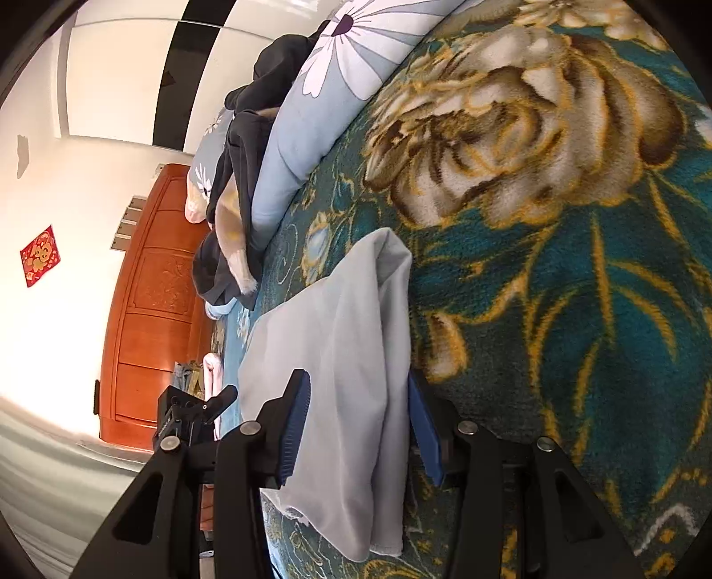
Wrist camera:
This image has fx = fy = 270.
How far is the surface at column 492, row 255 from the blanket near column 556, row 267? 29 mm.
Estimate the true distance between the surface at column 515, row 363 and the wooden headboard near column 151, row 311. 1519 mm.
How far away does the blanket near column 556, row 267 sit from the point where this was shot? 75 mm.
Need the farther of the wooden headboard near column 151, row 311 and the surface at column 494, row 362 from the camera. The wooden headboard near column 151, row 311.
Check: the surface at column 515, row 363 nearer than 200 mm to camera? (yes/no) Yes.
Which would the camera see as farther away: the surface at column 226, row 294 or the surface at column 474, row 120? The surface at column 226, row 294.
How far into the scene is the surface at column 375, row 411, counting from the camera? 114 mm.
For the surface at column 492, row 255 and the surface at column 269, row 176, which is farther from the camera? The surface at column 269, row 176.
